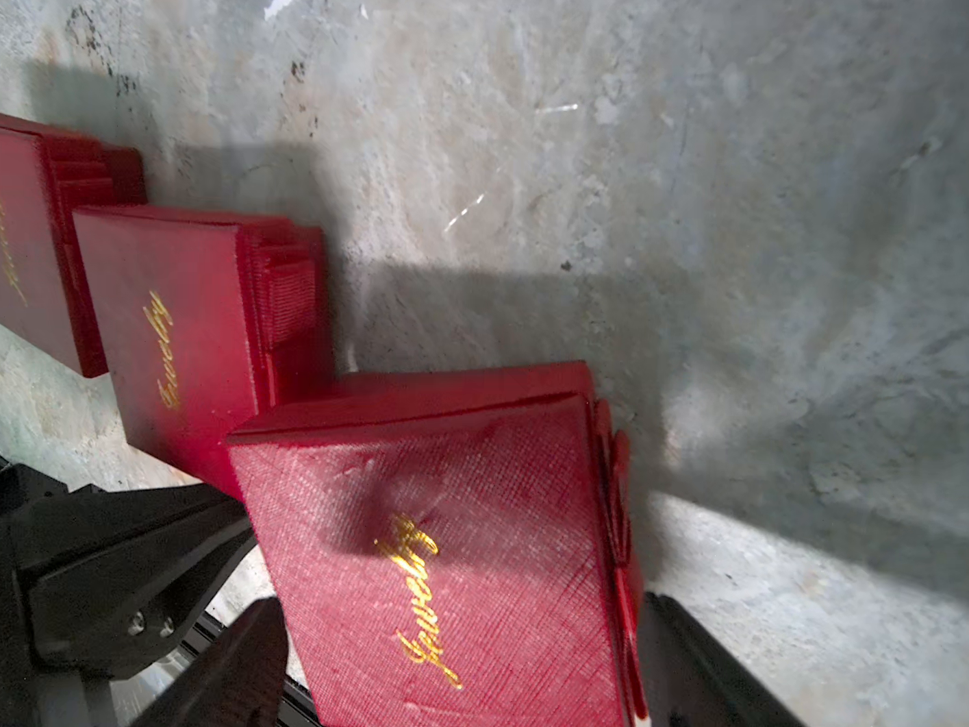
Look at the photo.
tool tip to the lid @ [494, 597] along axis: 1.0 cm
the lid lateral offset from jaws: right: 0.9 cm
